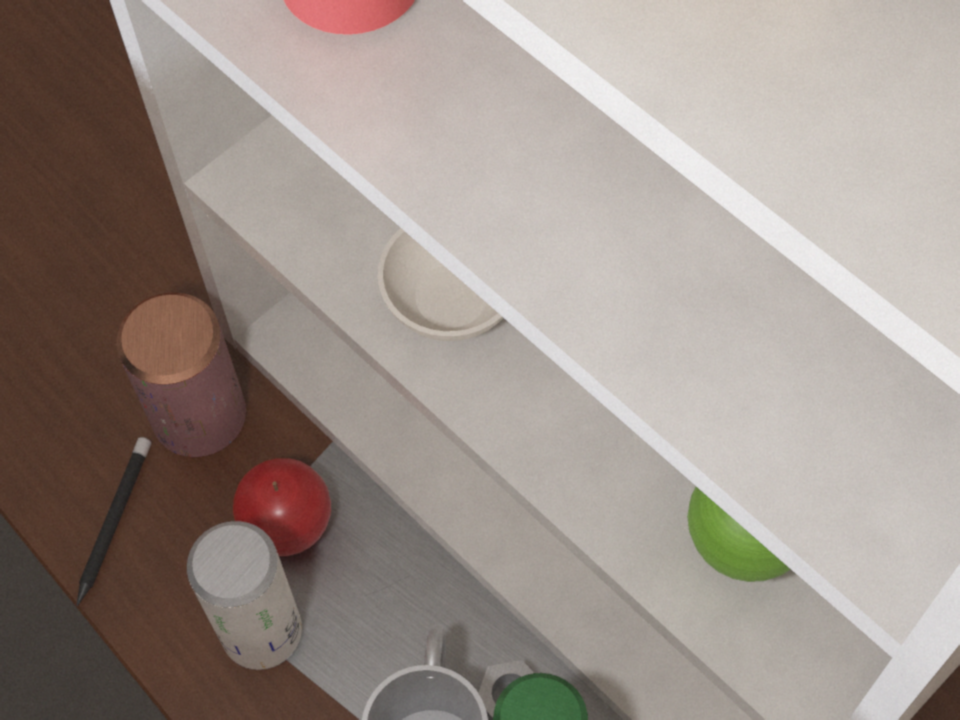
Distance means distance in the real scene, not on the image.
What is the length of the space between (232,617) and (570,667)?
0.752ft

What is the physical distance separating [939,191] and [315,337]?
0.705m

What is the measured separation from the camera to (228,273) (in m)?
1.082

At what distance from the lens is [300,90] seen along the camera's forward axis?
29.80 inches

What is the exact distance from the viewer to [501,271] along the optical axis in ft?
2.332

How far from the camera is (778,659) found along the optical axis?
0.833 meters

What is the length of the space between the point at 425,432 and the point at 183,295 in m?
0.191

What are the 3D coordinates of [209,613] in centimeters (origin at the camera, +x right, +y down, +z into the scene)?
(-16.1, 15.1, 96.7)

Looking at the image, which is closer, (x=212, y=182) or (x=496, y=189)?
(x=496, y=189)

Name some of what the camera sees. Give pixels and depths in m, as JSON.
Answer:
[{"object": "pen", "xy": [113, 517], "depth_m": 1.096}, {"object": "mug", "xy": [426, 690], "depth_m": 0.996}]

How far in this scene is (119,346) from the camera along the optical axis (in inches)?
40.53

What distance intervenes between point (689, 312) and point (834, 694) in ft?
0.801

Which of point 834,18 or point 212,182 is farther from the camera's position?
point 212,182

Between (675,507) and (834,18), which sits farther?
(675,507)

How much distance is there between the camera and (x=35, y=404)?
114.6cm

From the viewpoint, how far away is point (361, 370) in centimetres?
113.5

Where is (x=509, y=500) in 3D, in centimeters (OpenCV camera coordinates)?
(2.0, 9.4, 108.9)

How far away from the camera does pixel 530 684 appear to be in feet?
2.990
